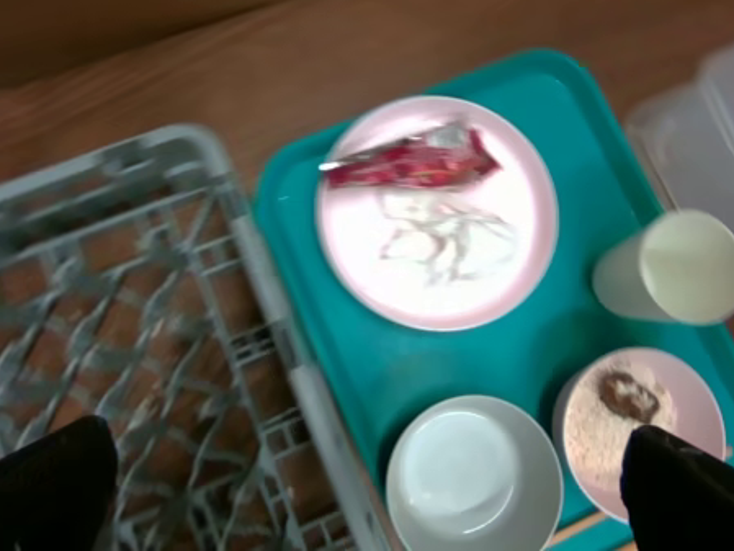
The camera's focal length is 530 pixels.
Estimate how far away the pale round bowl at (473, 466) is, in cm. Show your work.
Actual span: about 11.8 cm
Edges: (388, 473), (561, 473)
Span in the image = 561 - 388 = 173 px
Depth = focal length * actual span / span in the image = 530 * 11.8 / 173 = 36.2 cm
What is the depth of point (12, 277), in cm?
38.3
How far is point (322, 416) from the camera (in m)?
0.303
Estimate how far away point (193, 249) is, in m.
0.393
